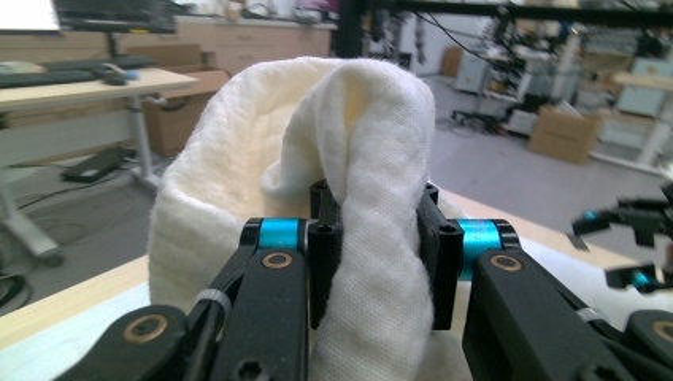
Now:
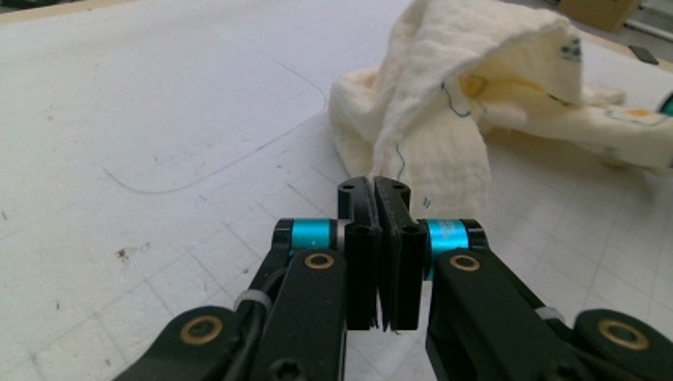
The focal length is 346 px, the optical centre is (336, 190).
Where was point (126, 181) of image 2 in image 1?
out of view
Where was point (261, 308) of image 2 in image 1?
on the gripper
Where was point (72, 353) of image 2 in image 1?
out of view
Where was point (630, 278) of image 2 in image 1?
out of view
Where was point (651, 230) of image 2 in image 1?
out of view
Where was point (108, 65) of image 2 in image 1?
hidden
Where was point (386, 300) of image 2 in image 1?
on the gripper
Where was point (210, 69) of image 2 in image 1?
hidden
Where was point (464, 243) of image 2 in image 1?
on the gripper
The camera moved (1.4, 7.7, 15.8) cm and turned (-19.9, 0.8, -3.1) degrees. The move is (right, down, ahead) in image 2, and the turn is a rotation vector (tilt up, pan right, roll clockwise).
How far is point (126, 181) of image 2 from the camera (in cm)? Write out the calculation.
Match in image 1: out of view, so can't triangulate
Estimated depth ≈ 17.2 cm
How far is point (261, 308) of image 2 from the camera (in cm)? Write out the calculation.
Match in image 1: it moves with the camera, so can't triangulate
Estimated depth ≈ 6.3 cm
